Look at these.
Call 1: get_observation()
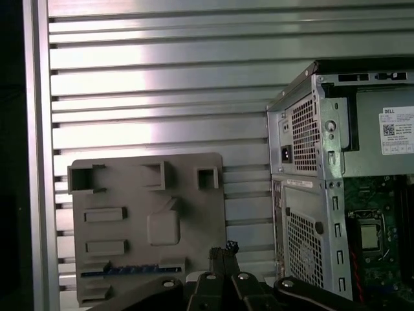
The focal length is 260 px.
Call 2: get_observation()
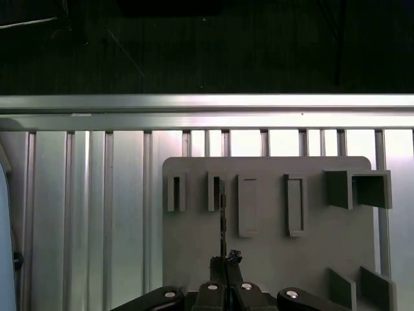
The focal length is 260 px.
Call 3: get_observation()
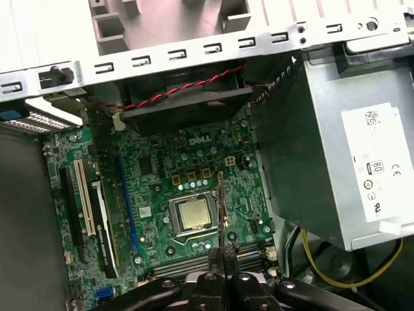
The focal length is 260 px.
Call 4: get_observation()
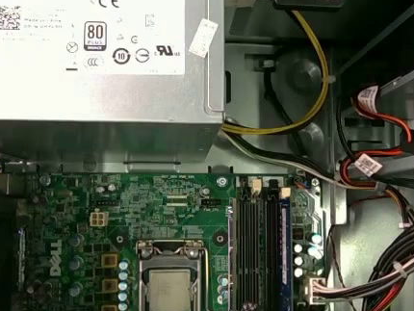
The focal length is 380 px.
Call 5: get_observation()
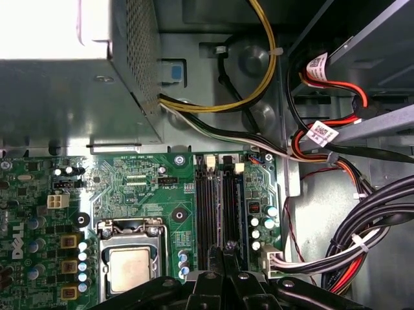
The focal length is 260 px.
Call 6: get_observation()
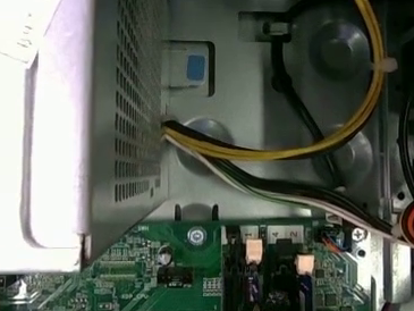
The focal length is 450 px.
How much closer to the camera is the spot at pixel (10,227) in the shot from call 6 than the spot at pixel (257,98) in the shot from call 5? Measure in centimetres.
12.4 centimeters
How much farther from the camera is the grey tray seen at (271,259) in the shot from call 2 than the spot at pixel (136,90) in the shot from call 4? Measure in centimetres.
9.5 centimeters
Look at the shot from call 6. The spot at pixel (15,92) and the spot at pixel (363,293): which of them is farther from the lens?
the spot at pixel (363,293)
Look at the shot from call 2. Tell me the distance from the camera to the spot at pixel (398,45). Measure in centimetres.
~109.3 centimeters
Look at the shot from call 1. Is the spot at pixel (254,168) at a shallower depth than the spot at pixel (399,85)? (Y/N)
N
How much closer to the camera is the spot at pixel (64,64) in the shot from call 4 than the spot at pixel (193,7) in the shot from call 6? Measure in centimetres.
6.4 centimeters
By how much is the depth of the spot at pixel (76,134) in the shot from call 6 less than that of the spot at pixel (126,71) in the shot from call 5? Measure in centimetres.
2.3 centimeters
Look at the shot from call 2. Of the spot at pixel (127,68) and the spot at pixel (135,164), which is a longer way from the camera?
the spot at pixel (127,68)
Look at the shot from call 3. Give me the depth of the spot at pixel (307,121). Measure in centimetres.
~18.9 centimeters
